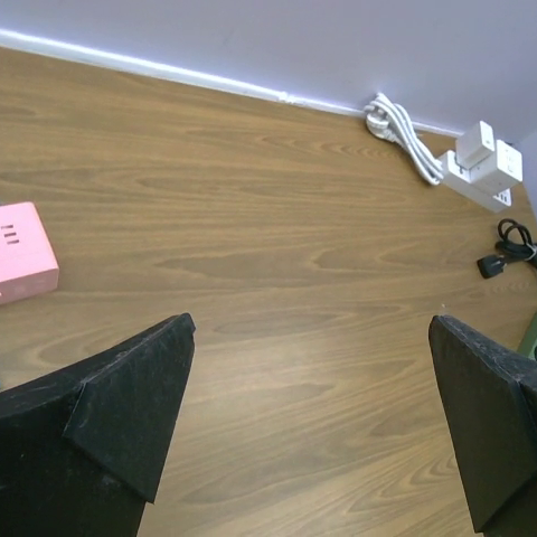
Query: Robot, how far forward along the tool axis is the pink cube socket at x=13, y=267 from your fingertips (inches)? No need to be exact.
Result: In the pointing direction, the distance still to close between the jaws and the pink cube socket at x=13, y=267 is 5 inches.
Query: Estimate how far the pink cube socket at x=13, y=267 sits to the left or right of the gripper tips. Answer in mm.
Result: The left/right gap between the gripper fingers and the pink cube socket at x=13, y=267 measures 227 millimeters to the left.
